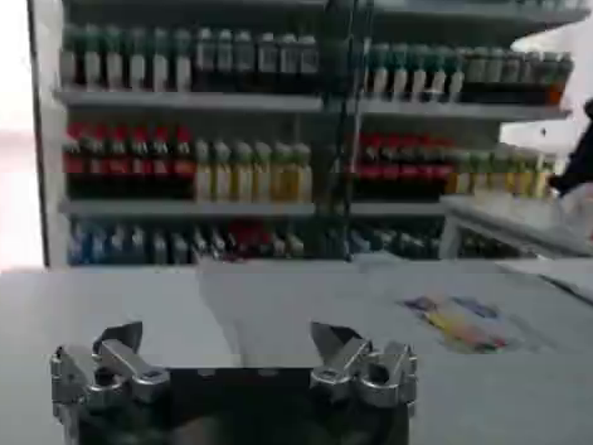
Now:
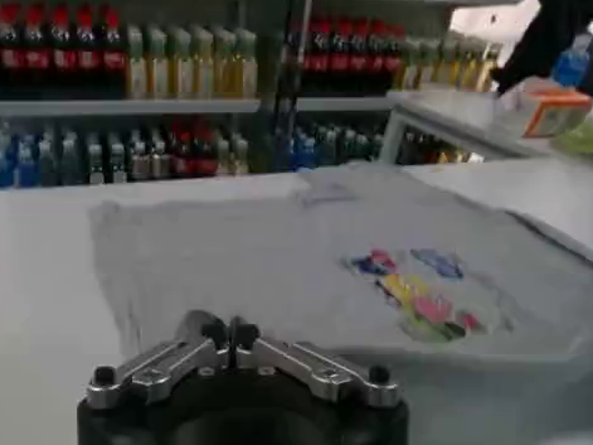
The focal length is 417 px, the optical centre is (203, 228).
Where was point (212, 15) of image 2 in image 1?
[270, 132]
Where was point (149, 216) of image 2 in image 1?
[216, 294]
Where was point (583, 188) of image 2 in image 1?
out of view
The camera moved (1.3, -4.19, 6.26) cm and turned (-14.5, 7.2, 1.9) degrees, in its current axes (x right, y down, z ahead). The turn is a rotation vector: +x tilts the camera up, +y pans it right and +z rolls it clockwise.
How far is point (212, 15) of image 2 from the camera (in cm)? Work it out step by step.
In image 1: (270, 132)
Lens distortion: small
Without the rotation = (270, 132) rotated by (14.5, -7.2, -1.9) degrees = (215, 12)
Shift in x = 215 - 212 = 3 px, too small to triangulate
Depth ≈ 151.7 cm
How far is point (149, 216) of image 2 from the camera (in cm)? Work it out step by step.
In image 1: (216, 294)
Lens distortion: small
Without the rotation = (216, 294) rotated by (14.5, -7.2, -1.9) degrees = (164, 188)
Shift in y = 188 - 216 = -28 px
Pixels from centre = 188 - 228 = -40 px
Depth = (focal length * move down - pixels from centre * move ahead) / shift = (417 * (-4.19) - (-40) * 6.26) / (-28) = (-1747.23 - (-250.4)) / (-28) = -1496.83 / (-28) = 53.5 cm
